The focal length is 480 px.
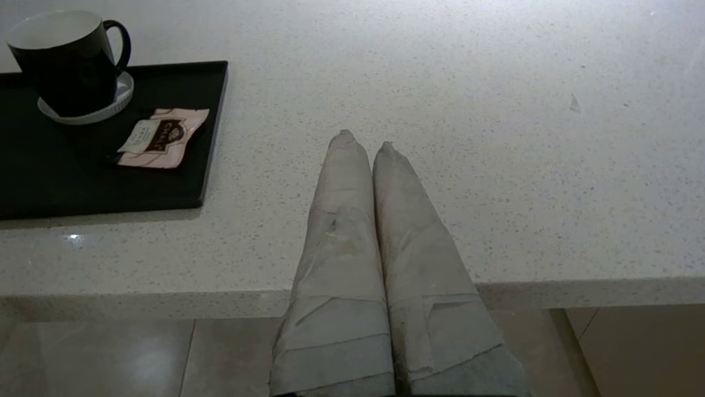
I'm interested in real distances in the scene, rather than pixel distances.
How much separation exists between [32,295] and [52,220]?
0.263 feet

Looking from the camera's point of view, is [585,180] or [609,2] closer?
[585,180]

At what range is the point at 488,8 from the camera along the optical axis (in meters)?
0.698

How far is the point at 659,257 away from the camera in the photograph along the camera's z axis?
38.7 centimetres

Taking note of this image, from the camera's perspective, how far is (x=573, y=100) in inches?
21.12

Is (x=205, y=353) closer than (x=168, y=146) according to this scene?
No

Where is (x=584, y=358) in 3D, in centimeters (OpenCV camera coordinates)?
(56.2, 38.8, 118.0)

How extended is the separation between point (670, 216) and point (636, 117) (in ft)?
0.470

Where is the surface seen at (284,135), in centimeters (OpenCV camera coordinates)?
(-7.1, -6.6, 49.4)

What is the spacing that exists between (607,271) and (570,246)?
3.2 cm

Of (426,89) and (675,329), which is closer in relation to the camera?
(426,89)

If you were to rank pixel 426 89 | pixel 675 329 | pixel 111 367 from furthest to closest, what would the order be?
pixel 111 367 → pixel 675 329 → pixel 426 89

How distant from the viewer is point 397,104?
0.531m

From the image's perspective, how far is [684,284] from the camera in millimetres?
380

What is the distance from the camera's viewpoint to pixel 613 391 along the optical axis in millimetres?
1041

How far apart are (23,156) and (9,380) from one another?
1028mm

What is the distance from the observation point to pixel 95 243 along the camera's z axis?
1.276ft

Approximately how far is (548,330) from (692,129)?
33.63 inches

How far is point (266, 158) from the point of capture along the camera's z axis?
470mm

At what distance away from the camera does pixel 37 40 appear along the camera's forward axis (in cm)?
45.3

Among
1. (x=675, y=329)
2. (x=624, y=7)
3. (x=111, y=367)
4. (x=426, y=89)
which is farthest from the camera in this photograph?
(x=111, y=367)

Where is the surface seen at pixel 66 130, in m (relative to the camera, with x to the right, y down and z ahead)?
(-0.306, -0.073, 0.493)

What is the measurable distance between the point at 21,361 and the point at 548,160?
1.370 meters
